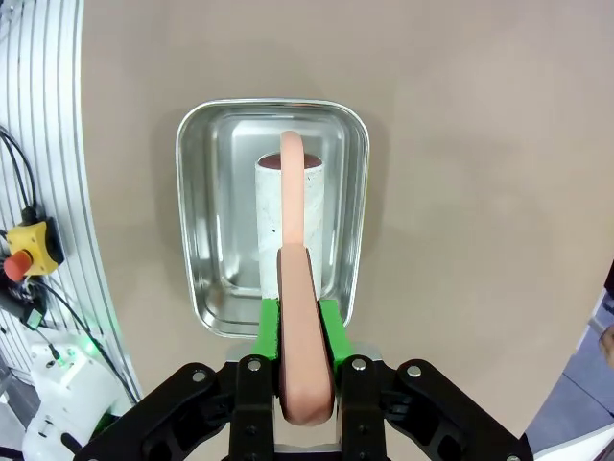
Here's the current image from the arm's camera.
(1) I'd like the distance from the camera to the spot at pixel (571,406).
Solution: 60.4 inches
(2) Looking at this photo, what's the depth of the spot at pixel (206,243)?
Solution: 11.4 inches
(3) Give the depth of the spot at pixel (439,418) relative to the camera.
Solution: 3.4 inches
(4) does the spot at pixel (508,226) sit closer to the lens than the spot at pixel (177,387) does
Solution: no
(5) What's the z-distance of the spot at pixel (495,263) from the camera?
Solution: 12.4 inches
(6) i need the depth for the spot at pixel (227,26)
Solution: 9.2 inches
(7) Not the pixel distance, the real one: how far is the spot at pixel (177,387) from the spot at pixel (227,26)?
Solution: 10.0 inches
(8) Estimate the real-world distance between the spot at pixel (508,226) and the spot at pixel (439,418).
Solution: 10.7 inches
